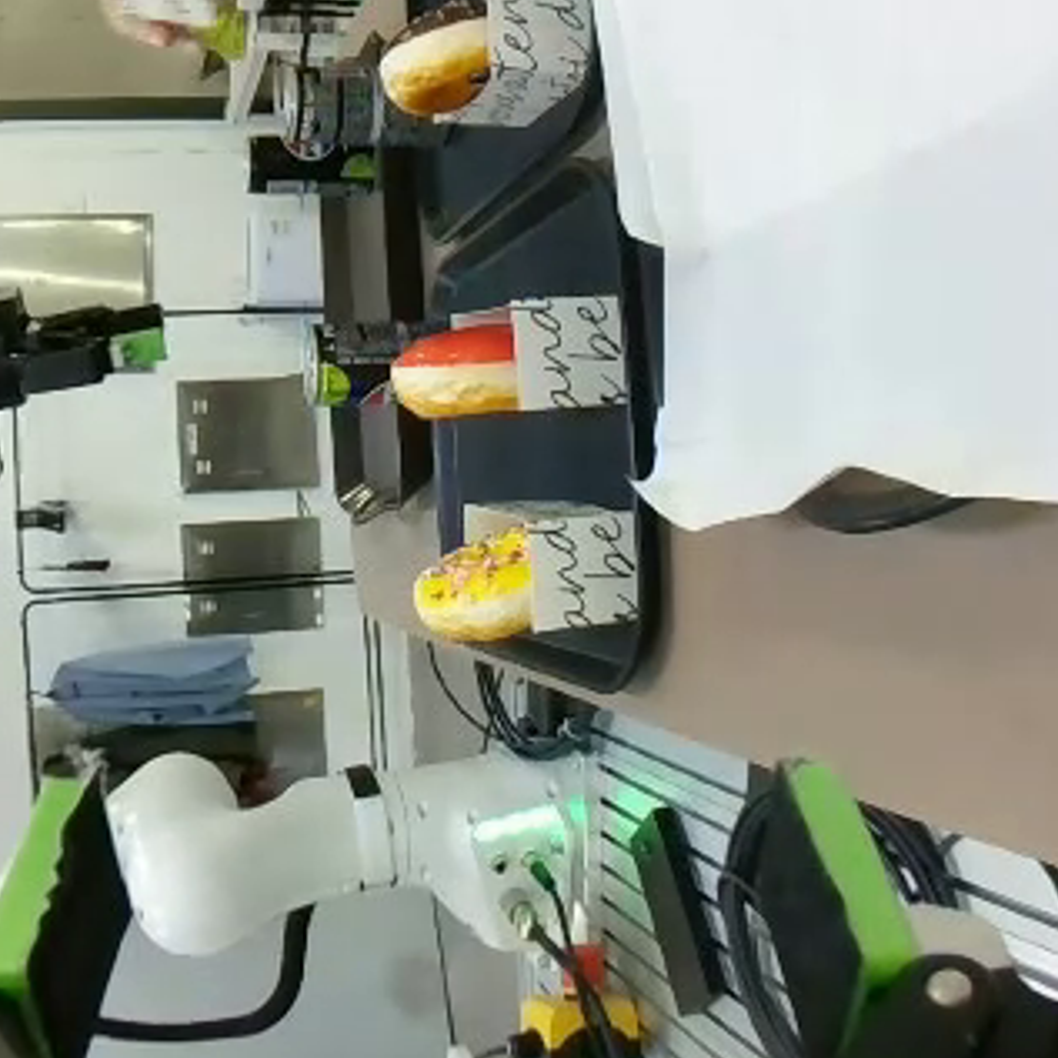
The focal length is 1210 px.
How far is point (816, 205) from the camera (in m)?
0.38
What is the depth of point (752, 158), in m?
0.41
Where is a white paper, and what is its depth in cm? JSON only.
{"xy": [572, 345], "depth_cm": 56.3}
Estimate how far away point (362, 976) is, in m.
3.51
